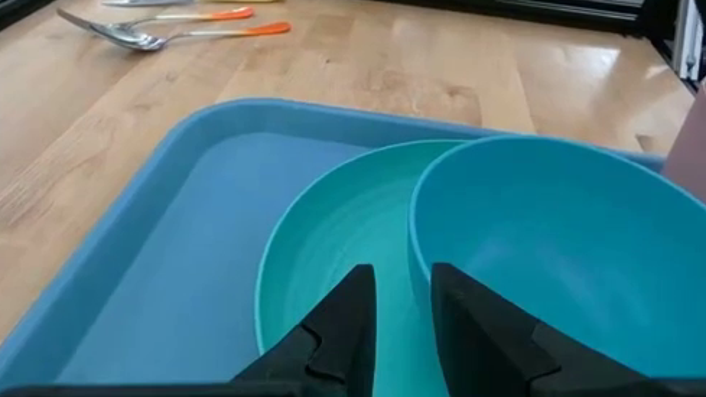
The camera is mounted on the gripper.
How far does the spot at (680, 347) lie from the point of view of this shot (cm)? A rough figure will do. Spell it out. Answer: twenty centimetres
How far is the spot at (243, 22) to the spot at (195, 325) (cm)? A rough figure will do. Spell it out. Answer: thirty-nine centimetres
Estimate how far from the lens the spot at (243, 22) is. [cm] A rough figure will do. Spell it out. Answer: fifty-two centimetres
Tell me if the spot at (354, 331) is nearer to the camera than 12 centimetres. Answer: yes
How far is the spot at (195, 325) from me, looking through this camera (cm)? A rough figure will do. Spell it out. Answer: twenty-four centimetres
Estimate, in the real 3D scene, the distance from the spot at (617, 302) to the spot at (314, 295). [cm] A rough figure will do. Spell it out. Answer: sixteen centimetres
Quick one: depth of the spot at (617, 302) (cm)? A rough figure will do. Spell it out. Answer: twenty-four centimetres
